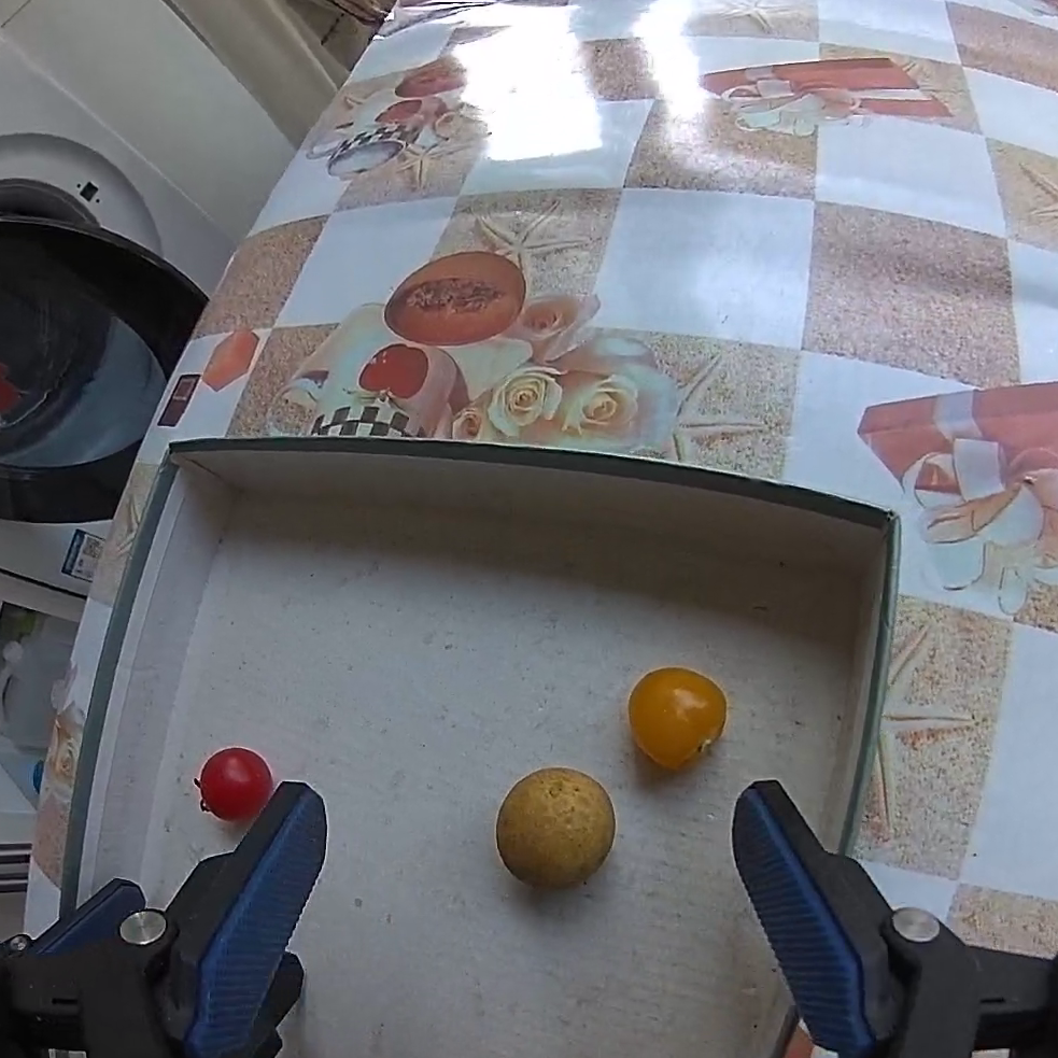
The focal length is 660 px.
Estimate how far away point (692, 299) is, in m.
0.176
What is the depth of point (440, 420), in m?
0.196
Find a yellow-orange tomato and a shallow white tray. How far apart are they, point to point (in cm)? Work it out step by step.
Yellow-orange tomato: at (677, 715), depth ≈ 13.4 cm
Shallow white tray: at (499, 473), depth ≈ 15.5 cm
Difference across the image ≈ 6.6 cm
Depth difference = 15.5 − 13.4 = 2.1 cm
Distance = √(difference across the image² + depth difference²) = √(6.6² + 2.1²) = 6.9 cm
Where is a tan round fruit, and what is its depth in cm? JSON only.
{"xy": [554, 826], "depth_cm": 13.2}
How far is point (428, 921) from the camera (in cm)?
15.8
